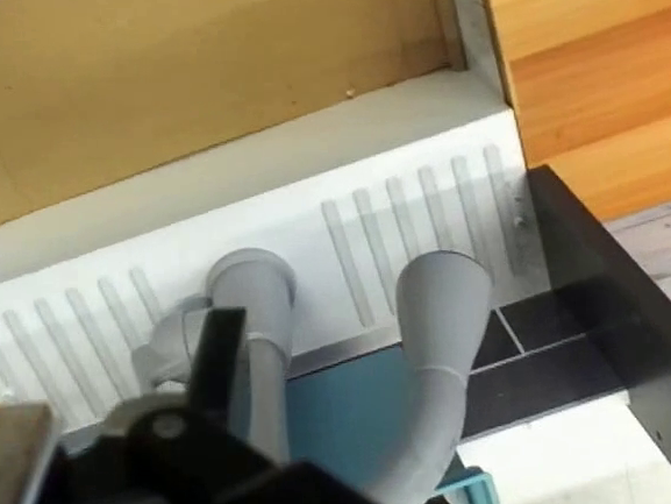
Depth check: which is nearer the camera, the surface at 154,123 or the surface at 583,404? The surface at 583,404
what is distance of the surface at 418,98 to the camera 50.8 cm
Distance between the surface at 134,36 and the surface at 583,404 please 32.4 cm
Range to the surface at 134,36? 50.1 cm
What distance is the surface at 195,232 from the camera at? 46.4 cm
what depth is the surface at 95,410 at 50.5 cm
